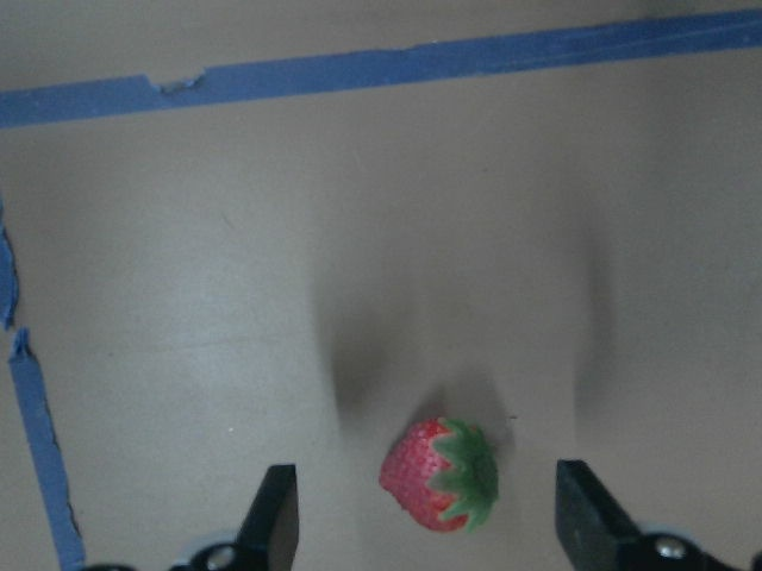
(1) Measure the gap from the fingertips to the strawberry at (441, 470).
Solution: 1.5 cm
